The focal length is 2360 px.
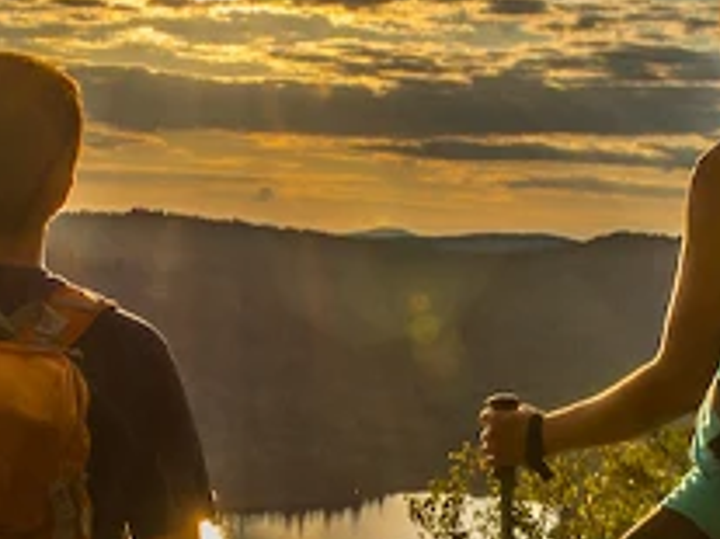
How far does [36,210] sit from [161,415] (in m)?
0.32

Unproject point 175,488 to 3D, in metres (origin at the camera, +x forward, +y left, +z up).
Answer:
(3.23, 0.25, -0.30)

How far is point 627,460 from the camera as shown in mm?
34419

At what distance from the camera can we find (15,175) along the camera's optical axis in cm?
310

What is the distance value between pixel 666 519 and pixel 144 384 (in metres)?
0.92

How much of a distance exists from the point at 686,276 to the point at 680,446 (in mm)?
30901

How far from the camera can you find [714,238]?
342cm

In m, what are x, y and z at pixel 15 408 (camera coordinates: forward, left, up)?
(2.99, 0.43, -0.18)

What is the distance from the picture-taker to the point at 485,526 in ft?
133

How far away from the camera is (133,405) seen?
10.5ft

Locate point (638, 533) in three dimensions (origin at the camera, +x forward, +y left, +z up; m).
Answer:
(3.69, -0.44, -0.41)

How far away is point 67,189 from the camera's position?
10.5 ft

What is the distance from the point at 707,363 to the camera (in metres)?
3.44

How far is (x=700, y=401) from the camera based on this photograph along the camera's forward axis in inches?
142

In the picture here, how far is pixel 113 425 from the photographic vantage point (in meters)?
3.18

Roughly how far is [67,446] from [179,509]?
263 millimetres
